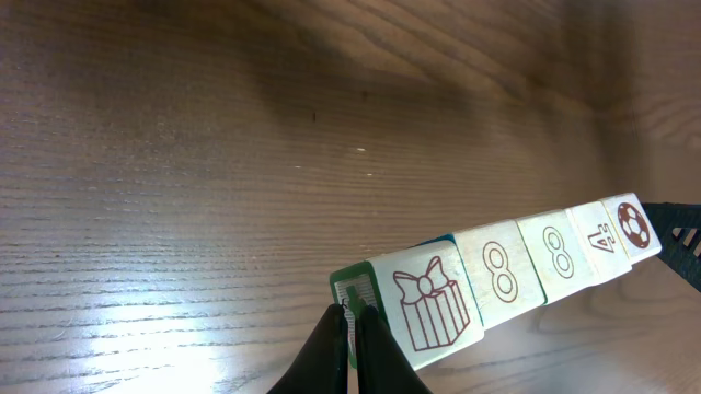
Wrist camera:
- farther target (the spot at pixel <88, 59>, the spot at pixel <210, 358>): The spot at pixel <210, 358>
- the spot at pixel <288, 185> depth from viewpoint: 8.2 inches
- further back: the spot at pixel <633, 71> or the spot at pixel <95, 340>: The spot at pixel <633, 71>
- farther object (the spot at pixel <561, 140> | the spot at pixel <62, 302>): The spot at pixel <561, 140>
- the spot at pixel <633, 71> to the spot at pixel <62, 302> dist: 20.9 inches
